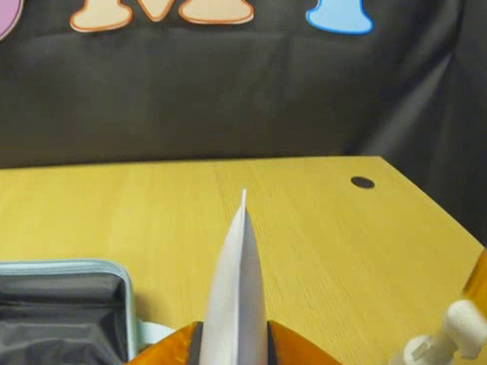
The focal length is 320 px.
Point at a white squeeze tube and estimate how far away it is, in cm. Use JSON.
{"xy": [233, 336], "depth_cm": 9.5}
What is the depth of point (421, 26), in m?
0.58
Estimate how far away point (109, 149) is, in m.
0.65
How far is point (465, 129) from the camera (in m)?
0.65
